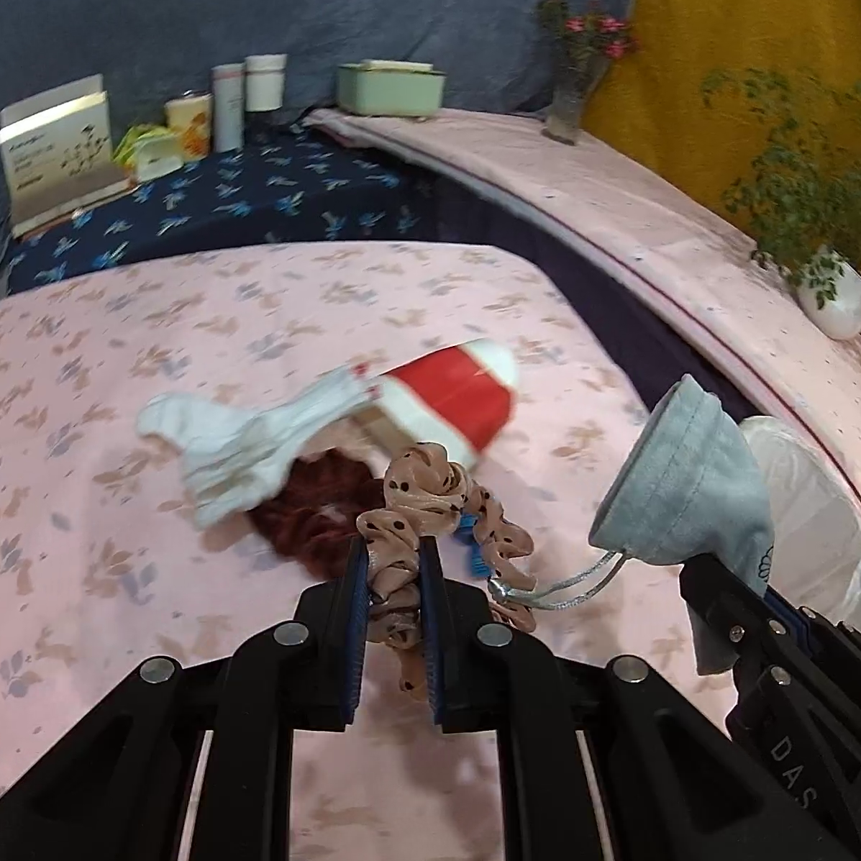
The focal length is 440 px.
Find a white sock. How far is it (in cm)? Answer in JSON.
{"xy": [239, 457], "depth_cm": 21.0}
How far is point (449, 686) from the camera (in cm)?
6.8
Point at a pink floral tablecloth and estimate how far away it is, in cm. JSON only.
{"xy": [31, 470], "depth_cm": 22.3}
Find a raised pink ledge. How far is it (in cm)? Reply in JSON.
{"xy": [644, 204], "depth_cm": 62.6}
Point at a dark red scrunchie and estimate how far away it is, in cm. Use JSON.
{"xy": [320, 514], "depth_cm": 20.7}
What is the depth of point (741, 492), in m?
0.117
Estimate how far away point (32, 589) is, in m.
0.177
